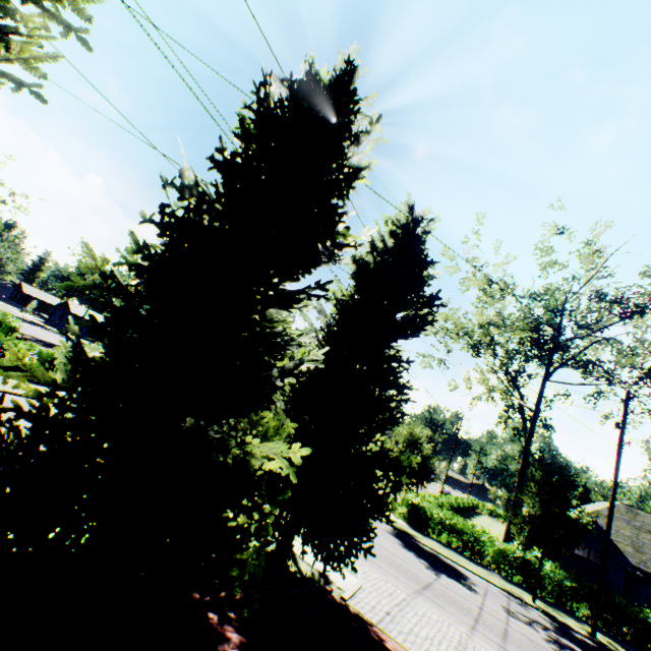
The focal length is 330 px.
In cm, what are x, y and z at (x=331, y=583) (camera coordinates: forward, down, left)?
(941, 745, -16)

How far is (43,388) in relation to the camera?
1717cm

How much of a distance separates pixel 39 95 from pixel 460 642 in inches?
575

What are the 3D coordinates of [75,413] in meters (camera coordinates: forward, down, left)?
(5.19, 1.40, 3.98)

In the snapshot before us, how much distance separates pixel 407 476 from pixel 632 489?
8238 cm

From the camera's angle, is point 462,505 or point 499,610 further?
point 462,505

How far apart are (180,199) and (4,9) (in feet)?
8.56

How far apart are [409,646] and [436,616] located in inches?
114

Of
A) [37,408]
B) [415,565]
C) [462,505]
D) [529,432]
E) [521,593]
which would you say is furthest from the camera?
[462,505]

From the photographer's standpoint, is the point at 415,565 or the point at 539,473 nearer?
the point at 415,565

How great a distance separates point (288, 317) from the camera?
21.8ft

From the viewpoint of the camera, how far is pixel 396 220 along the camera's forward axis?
11.5 metres

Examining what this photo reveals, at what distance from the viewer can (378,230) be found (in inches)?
469

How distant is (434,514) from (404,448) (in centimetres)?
518

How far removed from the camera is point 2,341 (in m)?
16.8

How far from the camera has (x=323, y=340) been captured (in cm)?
1045

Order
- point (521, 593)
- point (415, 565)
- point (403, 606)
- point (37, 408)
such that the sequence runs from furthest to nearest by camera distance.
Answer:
point (521, 593), point (415, 565), point (403, 606), point (37, 408)

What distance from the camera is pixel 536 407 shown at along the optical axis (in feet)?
77.6

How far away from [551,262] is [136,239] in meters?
22.9

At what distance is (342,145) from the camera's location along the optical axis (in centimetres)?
664

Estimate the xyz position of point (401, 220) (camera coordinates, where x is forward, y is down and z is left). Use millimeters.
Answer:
(11688, -3780, -2721)

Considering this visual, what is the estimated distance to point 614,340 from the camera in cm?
2047

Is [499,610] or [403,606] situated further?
[499,610]
